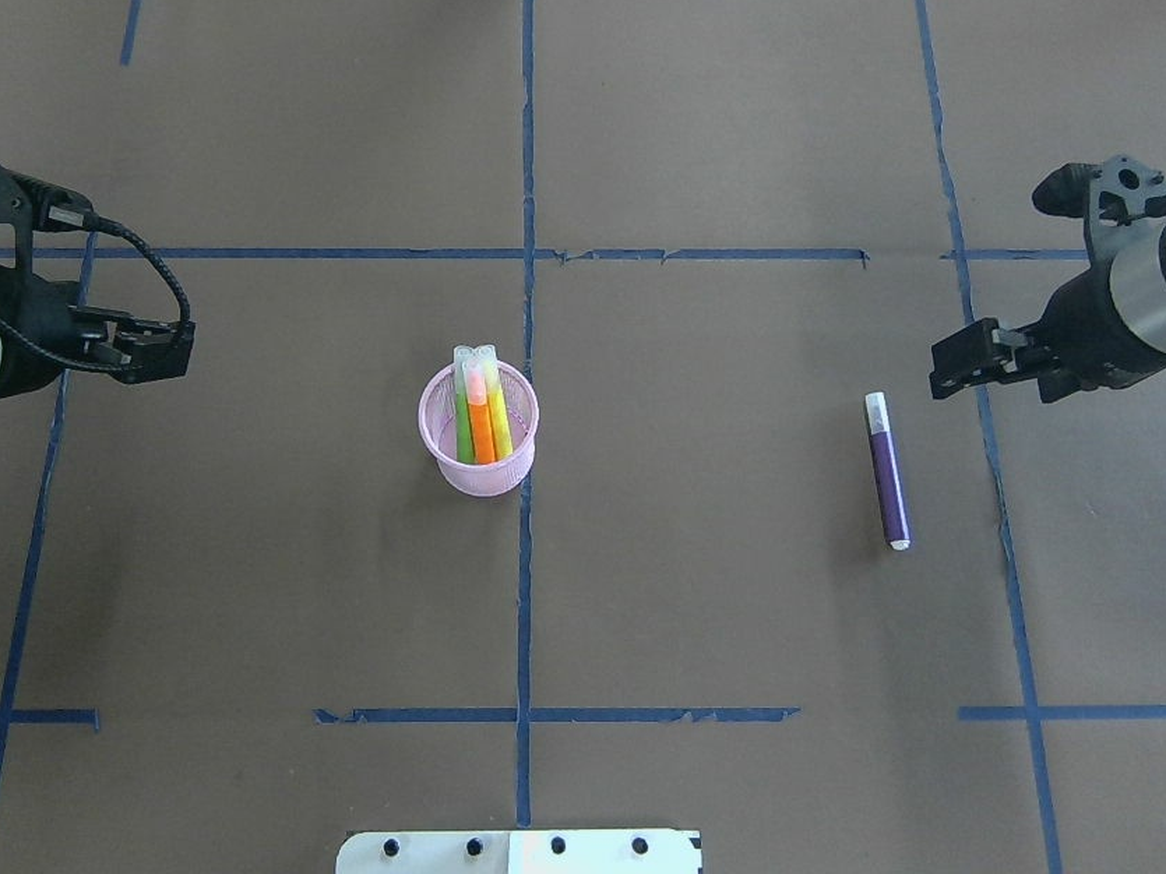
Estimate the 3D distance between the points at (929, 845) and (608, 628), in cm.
28.4
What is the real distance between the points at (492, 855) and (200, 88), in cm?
74.2
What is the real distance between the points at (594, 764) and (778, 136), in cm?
59.5
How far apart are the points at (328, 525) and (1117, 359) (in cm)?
58.6
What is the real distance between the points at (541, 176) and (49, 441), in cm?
49.3
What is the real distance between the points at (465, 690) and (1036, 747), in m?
0.44
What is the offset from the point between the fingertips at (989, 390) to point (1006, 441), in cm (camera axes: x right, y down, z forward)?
5.5, 4.6, 9.1
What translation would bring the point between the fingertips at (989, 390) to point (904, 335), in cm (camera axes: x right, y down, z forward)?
-1.9, -4.6, 12.8
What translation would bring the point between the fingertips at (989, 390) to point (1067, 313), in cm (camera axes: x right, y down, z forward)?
-1.1, -5.1, -13.3
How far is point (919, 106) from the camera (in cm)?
96.3
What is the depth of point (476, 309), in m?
0.88
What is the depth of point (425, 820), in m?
0.73
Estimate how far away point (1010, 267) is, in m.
0.90
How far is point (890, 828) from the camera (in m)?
0.73
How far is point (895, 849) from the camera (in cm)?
72.6
